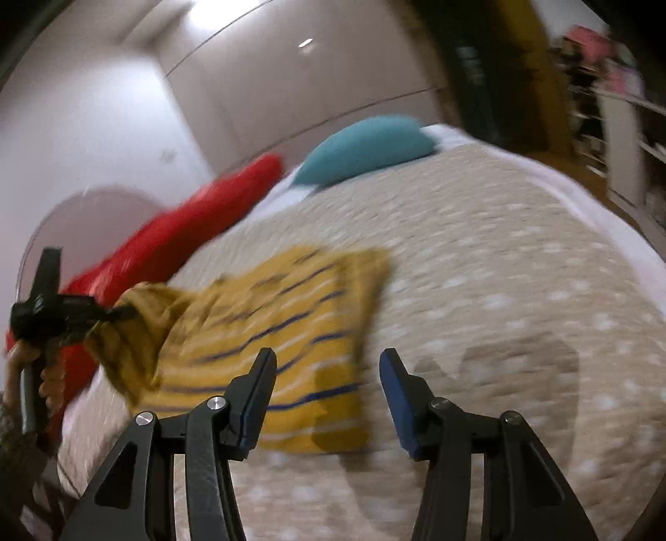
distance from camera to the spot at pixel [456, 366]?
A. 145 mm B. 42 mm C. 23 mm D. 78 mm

A

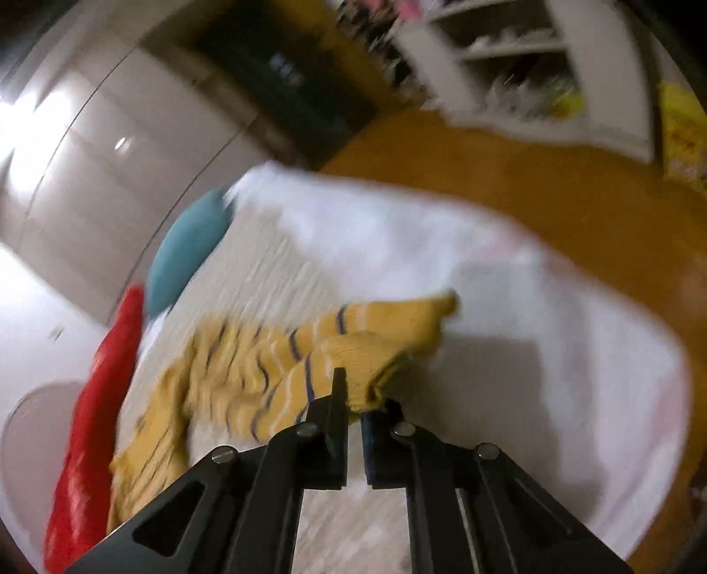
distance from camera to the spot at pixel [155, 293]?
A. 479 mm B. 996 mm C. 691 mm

C

